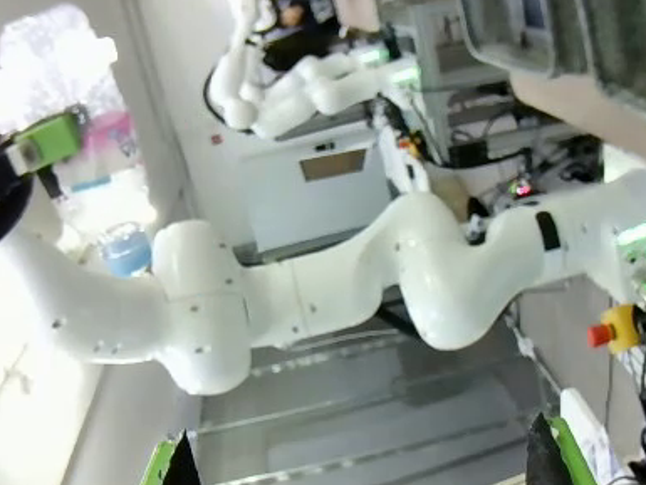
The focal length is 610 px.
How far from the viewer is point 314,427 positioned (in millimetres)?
4109

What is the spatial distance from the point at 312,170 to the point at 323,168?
85 millimetres

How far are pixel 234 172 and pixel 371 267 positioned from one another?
4823 millimetres

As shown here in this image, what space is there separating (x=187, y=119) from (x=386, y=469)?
3.452 meters

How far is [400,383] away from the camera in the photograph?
4.300m

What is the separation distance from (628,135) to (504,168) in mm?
1935

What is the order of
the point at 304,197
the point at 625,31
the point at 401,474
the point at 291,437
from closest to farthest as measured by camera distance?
the point at 625,31
the point at 401,474
the point at 291,437
the point at 304,197

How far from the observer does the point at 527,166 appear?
8.102 ft

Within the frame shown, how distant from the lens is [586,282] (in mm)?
2959

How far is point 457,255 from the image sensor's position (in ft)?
2.522

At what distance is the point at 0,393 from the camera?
6.893ft

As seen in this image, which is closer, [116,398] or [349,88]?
[349,88]

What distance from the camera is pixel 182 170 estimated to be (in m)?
5.457

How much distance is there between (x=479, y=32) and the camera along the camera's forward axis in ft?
2.619

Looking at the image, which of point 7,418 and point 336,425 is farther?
point 336,425

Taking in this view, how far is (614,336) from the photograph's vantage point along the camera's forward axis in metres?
0.921

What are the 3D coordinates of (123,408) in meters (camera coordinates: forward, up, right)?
(3.093, -0.879, -1.079)

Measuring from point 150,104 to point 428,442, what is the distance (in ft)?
11.704

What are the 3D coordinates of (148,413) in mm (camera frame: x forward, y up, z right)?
(3382, -986, -1025)

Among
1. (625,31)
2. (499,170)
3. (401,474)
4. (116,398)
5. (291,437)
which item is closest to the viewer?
(625,31)

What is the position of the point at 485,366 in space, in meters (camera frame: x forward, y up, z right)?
(4.274, -0.894, 1.180)

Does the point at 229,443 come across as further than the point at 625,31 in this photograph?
Yes

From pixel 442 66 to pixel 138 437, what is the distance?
245.8 cm
